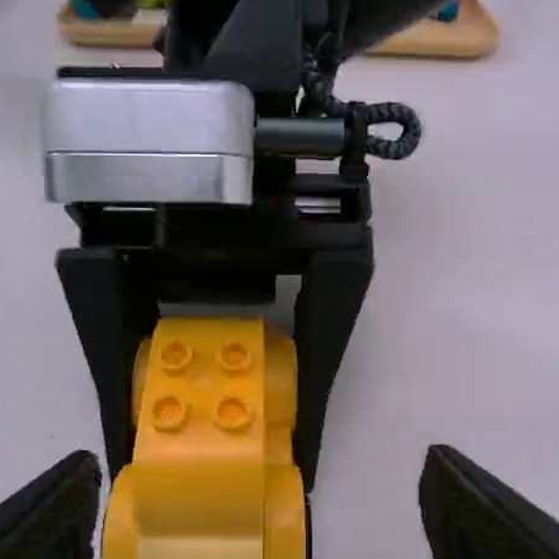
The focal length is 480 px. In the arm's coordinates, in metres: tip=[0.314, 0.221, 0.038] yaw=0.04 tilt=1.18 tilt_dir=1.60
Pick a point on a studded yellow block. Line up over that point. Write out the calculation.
Studded yellow block: at (206, 513)
Going straight down, the gripper lands at: (261, 518)
Gap right in the image ~ -0.014 m
Gap up in the image ~ 0.001 m
Image right, in the arm's axes = (cos(yaw), sin(yaw)) = (cos(0.04), sin(0.04)) = (0.999, 0.040)
Image up, in the arm's axes = (-sin(yaw), cos(yaw)) = (-0.040, 0.999)
Move = gap right * image right + gap up * image up = -0.014 * (0.999, 0.040) + 0.001 * (-0.040, 0.999) = (-0.014, 0.000) m
New position = tip + move = (0.314, 0.221) + (-0.014, 0.000) = (0.300, 0.221) m
Distance to move = sqrt((-0.014)**2 + 0.000**2) = 0.014 m
Lined up already (within 0.02 m)? 0.014 < 0.02, so yes
